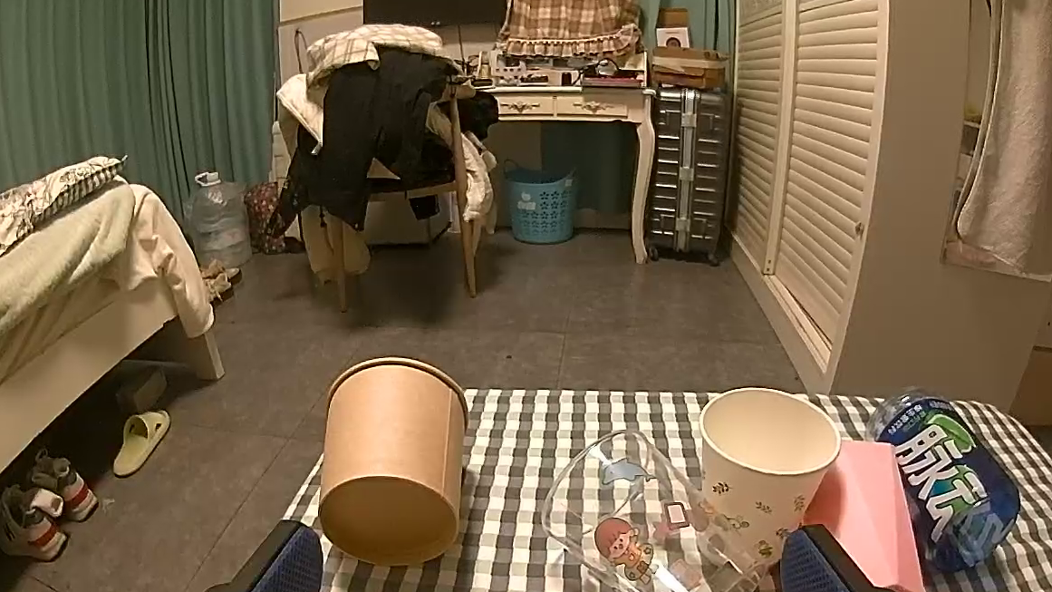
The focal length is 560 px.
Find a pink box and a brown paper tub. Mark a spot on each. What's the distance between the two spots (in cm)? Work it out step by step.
Pink box: at (861, 502), depth ~ 23.5 cm
Brown paper tub: at (398, 412), depth ~ 27.7 cm
Offset in the image plane ~ 23.2 cm
Depth offset = 27.7 - 23.5 = 4.2 cm
Distance = sqrt(offset in the image plane**2 + depth offset**2) = sqrt(23.2**2 + 4.2**2) = 23.6 cm
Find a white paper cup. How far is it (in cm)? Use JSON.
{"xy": [765, 445], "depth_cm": 27.4}
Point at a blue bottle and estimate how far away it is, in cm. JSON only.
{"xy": [961, 494], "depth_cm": 22.7}
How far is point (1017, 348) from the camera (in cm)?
103.1
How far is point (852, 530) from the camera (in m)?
0.227
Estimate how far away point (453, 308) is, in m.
1.780
